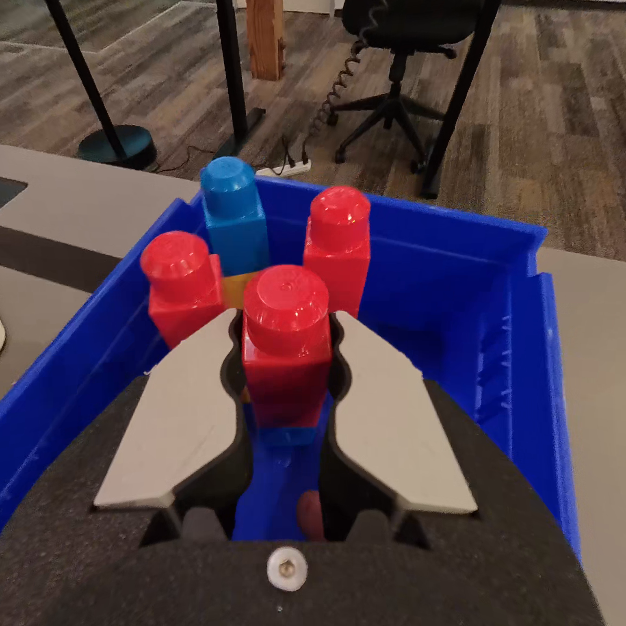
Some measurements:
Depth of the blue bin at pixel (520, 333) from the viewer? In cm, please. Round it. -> 18 centimeters.
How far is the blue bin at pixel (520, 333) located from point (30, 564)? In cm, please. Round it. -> 20 centimeters.
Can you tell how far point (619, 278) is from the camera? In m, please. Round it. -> 0.32 meters.
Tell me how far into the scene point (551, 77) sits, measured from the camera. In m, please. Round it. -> 2.44 meters.
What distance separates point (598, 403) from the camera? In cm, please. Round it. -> 24 centimeters.
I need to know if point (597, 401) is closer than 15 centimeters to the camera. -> No.
